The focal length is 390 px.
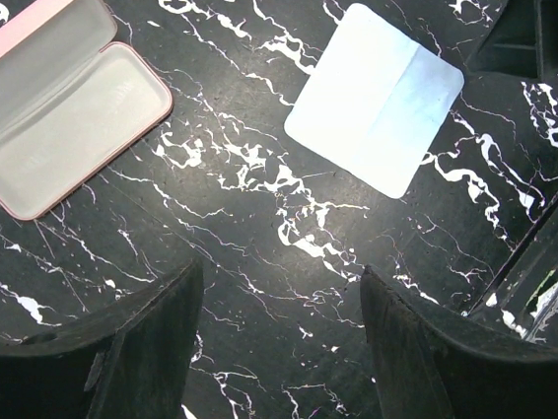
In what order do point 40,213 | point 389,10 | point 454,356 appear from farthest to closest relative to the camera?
point 389,10 → point 40,213 → point 454,356

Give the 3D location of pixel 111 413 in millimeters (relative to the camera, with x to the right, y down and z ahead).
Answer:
(-32, 39, 72)

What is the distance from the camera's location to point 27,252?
0.328m

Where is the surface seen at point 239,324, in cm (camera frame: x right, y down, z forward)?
(-3.7, 10.8, 36.0)

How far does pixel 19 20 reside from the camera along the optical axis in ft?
0.796

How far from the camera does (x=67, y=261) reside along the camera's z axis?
0.334m

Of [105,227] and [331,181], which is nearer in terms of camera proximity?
[105,227]

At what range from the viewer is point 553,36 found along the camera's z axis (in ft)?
0.828

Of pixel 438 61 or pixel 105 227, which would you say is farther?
pixel 438 61

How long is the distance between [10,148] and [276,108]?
228 mm

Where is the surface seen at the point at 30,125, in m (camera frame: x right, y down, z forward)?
(-0.208, -0.070, 0.324)

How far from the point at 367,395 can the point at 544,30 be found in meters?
0.344

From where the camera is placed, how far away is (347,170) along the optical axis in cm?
36.8

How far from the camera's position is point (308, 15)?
1.166ft

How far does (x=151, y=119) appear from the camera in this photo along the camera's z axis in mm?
337

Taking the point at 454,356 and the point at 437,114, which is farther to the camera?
the point at 437,114

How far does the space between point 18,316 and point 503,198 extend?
474mm

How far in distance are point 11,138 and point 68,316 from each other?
0.521 feet

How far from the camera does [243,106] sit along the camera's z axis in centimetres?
35.0

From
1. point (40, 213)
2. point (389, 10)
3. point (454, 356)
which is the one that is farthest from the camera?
point (389, 10)

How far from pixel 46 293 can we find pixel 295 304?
22.1 cm

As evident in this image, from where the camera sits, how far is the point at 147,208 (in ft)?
1.121

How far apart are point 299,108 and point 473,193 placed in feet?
0.649
